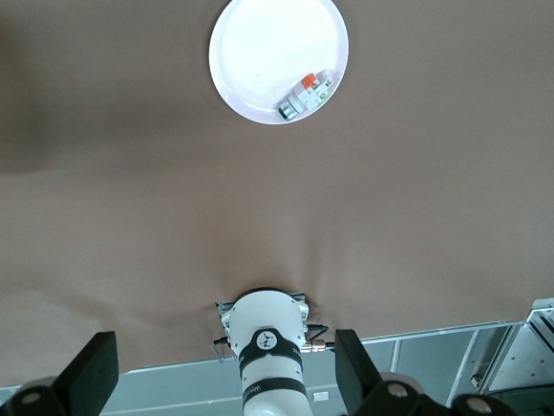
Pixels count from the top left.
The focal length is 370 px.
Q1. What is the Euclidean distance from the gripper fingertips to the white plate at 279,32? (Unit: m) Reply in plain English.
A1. Right now, the white plate at 279,32 is 0.428 metres from the gripper tips.

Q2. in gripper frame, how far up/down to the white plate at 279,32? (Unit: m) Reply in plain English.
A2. The gripper's vertical error to the white plate at 279,32, expressed in its own frame, is 0.242 metres up.

